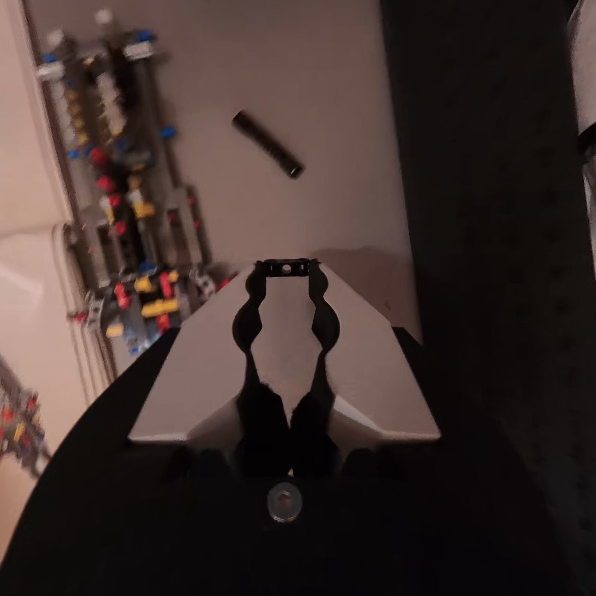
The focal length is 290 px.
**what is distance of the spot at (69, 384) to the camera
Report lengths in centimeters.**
roughly 19.7 centimeters

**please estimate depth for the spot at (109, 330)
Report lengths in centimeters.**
roughly 19.1 centimeters

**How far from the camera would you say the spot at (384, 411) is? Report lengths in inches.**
roughly 2.8 inches

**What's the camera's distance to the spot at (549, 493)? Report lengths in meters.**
roughly 0.176 meters

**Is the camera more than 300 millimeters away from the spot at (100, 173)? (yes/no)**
no

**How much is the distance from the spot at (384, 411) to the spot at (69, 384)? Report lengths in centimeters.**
roughly 22.5 centimeters

